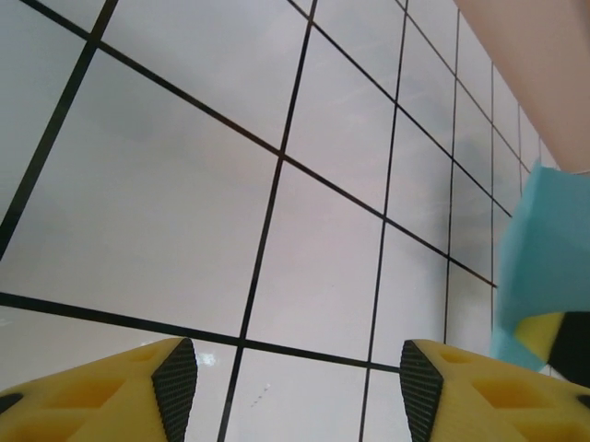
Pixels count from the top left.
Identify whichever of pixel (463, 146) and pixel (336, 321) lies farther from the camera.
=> pixel (463, 146)
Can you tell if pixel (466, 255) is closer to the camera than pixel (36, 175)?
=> no
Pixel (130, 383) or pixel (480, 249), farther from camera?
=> pixel (480, 249)
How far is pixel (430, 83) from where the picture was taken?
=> 0.342 meters
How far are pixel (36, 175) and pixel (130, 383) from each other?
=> 0.092 meters
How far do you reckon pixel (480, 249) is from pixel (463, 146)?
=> 0.107 meters
